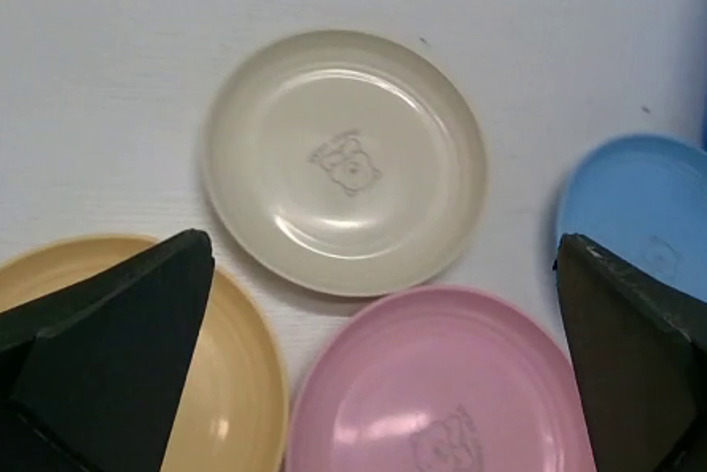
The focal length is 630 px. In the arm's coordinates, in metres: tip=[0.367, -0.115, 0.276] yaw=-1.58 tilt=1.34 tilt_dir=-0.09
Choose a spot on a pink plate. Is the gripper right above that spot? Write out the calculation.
Pink plate: pixel (438, 440)
Where the gripper would land: (272, 377)
Offset right in the image: about 0.107 m
Offset up in the image: about -0.031 m
Image right, in the arm's axes = (cos(yaw), sin(yaw)) = (cos(-1.58), sin(-1.58)) = (-0.009, -1.000)
Image up, in the arm's axes = (-sin(yaw), cos(yaw)) = (1.000, -0.009)
Move = offset right * image right + offset up * image up = 0.107 * (-0.009, -1.000) + (-0.031) * (1.000, -0.009) = (-0.032, -0.107) m
Target = tip + move = (0.367, -0.115) + (-0.032, -0.107) = (0.335, -0.222) m
Distance to move = sqrt((-0.032)^2 + (-0.107)^2) = 0.112 m
Lined up (within 0.02 m)? 0.112 >= 0.02, so no
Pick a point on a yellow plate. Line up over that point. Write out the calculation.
Yellow plate: pixel (222, 461)
Where the gripper would land: (272, 377)
Offset right in the image: about -0.023 m
Offset up in the image: about -0.044 m
Image right, in the arm's axes = (cos(yaw), sin(yaw)) = (cos(-1.58), sin(-1.58)) = (-0.009, -1.000)
Image up, in the arm's axes = (-sin(yaw), cos(yaw)) = (1.000, -0.009)
Move = offset right * image right + offset up * image up = -0.023 * (-0.009, -1.000) + (-0.044) * (1.000, -0.009) = (-0.044, 0.023) m
Target = tip + move = (0.367, -0.115) + (-0.044, 0.023) = (0.323, -0.092) m
Distance to move = sqrt((-0.044)^2 + 0.023^2) = 0.050 m
Lined up before moving (within 0.02 m)? 0.050 >= 0.02, so no
